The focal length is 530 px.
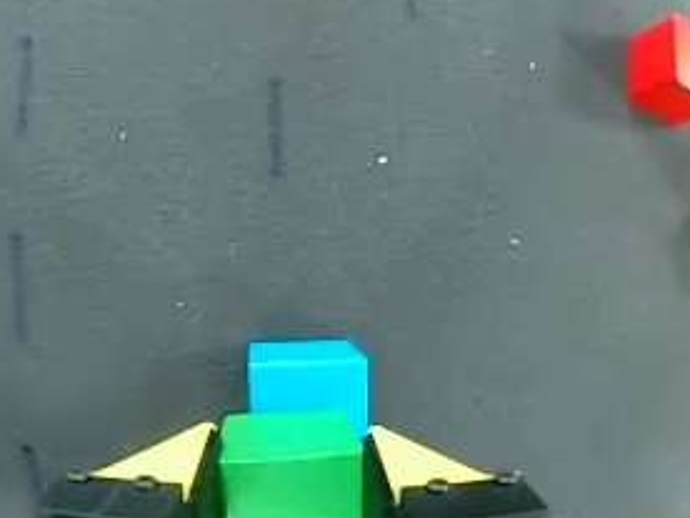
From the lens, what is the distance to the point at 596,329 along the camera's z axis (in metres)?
0.178

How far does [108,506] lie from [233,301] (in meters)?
0.088

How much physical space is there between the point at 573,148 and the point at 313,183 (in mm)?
96

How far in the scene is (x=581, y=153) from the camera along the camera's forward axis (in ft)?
0.579

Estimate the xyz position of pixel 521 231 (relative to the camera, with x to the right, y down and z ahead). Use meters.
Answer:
(0.060, -0.009, 0.172)

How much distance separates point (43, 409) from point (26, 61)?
116mm

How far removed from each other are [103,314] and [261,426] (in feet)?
0.225

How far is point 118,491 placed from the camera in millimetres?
78

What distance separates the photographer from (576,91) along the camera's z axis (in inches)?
6.95

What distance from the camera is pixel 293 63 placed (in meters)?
0.159

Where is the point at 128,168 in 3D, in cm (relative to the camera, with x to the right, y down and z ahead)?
(-6.6, -2.7, 15.0)

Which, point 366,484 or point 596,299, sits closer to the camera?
point 366,484

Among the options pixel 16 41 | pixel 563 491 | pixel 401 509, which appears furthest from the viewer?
pixel 563 491

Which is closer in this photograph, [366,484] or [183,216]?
[366,484]

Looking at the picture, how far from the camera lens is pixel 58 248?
0.146 metres

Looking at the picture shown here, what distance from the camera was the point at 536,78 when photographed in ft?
0.569

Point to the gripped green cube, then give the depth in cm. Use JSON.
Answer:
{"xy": [293, 496], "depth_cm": 10.0}

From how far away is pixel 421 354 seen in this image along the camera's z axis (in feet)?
0.545
